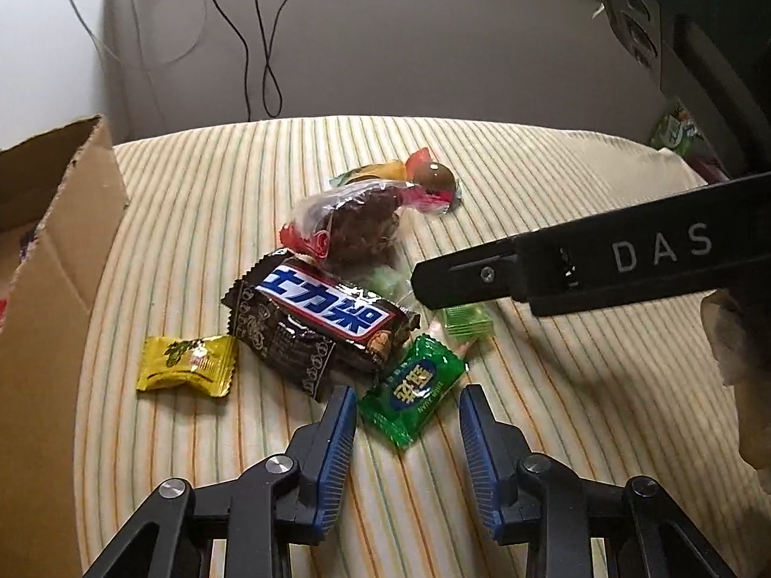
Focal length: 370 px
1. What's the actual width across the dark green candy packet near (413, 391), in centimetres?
2.2
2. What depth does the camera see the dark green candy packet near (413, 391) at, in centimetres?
13.6
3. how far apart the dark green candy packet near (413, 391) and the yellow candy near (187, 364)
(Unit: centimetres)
8.9
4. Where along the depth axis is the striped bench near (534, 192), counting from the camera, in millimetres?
250
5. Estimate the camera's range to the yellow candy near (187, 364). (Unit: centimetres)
12.3
